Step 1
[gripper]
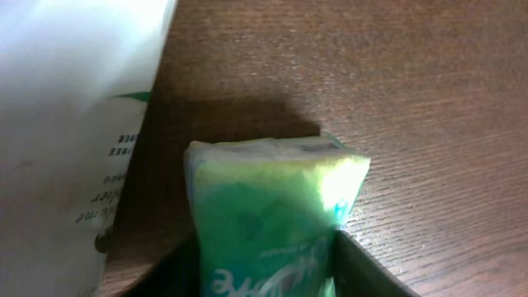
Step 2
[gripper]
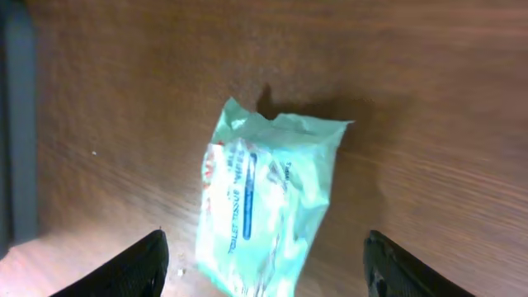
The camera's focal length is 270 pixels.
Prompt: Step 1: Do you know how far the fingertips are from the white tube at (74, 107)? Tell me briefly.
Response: About 7.2 centimeters straight-line.

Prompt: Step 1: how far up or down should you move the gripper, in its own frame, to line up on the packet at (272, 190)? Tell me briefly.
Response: Roughly 3.2 centimeters up.

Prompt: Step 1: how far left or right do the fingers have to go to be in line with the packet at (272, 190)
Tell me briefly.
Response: 0.3 centimeters right, approximately.

